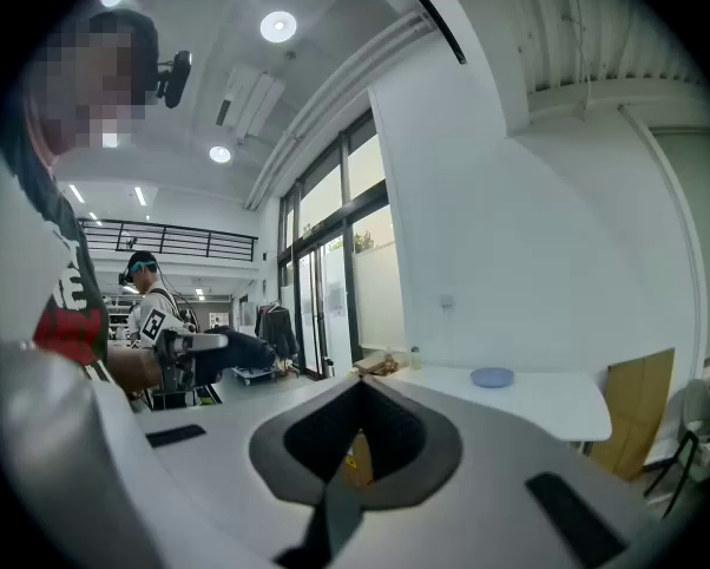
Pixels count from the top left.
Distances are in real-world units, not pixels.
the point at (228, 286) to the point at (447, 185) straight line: 5.82m
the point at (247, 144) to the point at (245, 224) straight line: 2.25m
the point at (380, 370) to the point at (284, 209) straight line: 4.70m
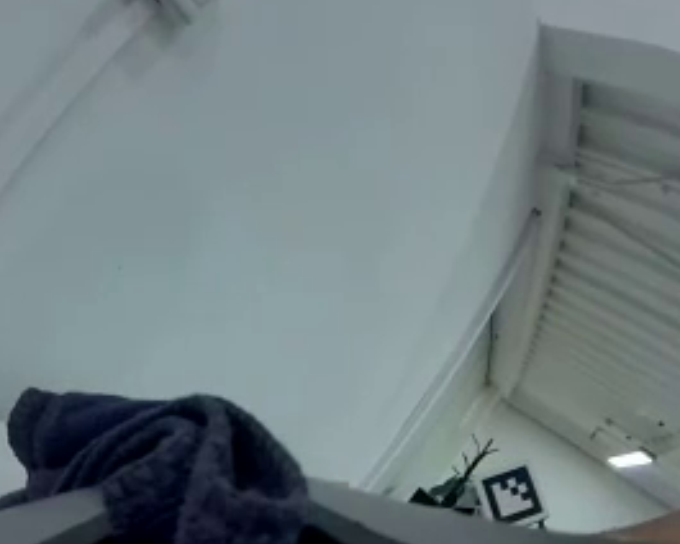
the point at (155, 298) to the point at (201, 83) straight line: 0.28m
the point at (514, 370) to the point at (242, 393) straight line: 4.28m
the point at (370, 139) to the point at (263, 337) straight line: 0.41m
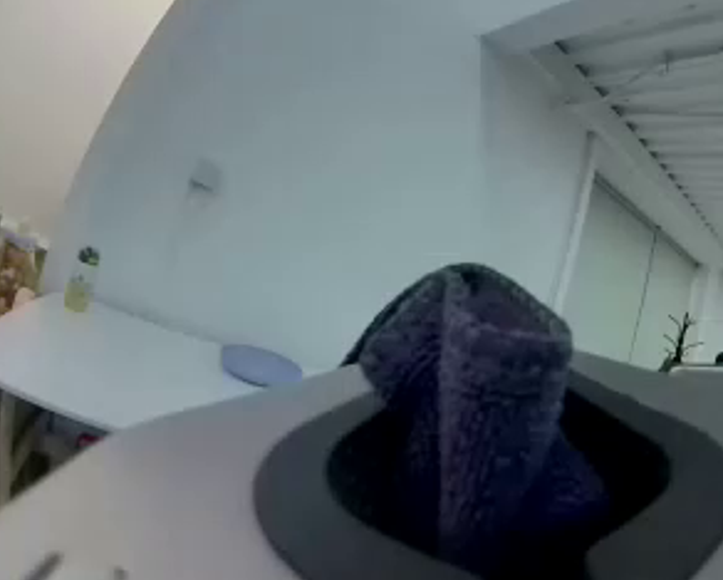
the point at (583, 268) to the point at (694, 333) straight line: 2.91m
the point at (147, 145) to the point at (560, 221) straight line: 2.03m
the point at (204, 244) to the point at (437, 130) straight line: 1.00m
